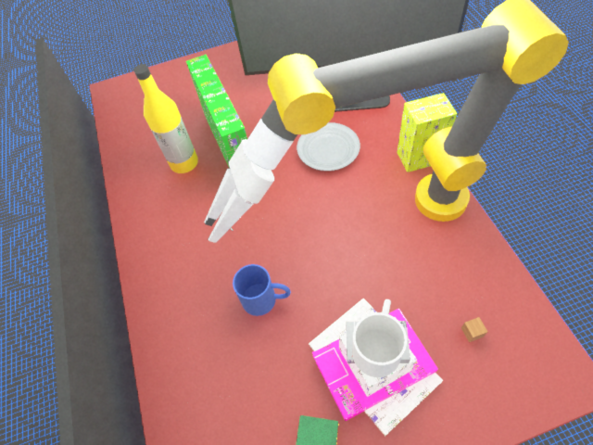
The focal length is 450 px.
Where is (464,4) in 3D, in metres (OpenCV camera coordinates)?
(0.396, -0.514, 1.066)

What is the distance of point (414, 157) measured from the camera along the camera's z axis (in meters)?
1.066

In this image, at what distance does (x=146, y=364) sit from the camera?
35.97 inches

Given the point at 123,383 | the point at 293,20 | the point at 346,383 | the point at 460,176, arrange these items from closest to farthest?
the point at 346,383 < the point at 460,176 < the point at 123,383 < the point at 293,20

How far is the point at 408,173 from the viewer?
110.9cm

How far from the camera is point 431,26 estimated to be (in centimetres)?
111.3

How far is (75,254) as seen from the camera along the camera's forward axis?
0.944 m

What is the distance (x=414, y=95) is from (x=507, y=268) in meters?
1.763

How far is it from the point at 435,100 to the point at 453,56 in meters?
0.315

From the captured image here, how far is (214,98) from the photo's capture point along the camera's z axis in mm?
1029

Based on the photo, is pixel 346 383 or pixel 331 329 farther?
pixel 331 329

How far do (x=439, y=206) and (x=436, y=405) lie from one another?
1.373 feet

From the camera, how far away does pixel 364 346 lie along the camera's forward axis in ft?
2.465

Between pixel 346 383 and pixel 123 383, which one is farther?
pixel 123 383

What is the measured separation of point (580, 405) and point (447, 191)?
46.4cm

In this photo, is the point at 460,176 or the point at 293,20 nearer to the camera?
the point at 460,176

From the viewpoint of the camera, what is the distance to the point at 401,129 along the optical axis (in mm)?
1069

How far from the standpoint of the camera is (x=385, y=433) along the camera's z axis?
2.615 feet

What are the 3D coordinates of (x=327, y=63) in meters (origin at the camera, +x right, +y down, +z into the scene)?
(0.082, -0.421, 1.198)

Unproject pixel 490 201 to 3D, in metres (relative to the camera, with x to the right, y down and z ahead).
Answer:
(0.906, -0.097, 2.111)

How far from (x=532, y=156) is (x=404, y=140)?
4.843 feet

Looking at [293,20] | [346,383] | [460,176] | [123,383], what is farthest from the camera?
[293,20]

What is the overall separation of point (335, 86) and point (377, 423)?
0.586 metres
